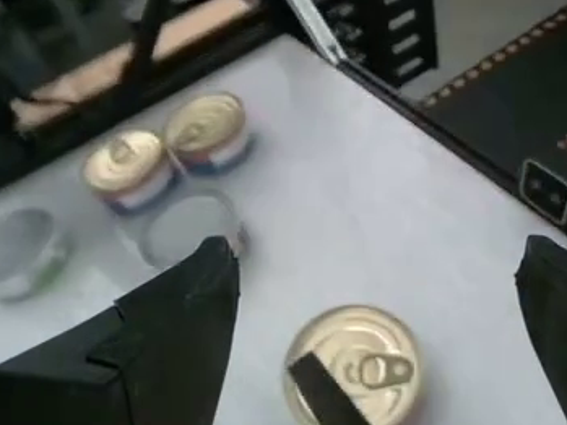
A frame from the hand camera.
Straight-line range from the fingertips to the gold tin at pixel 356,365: 0.25 m.
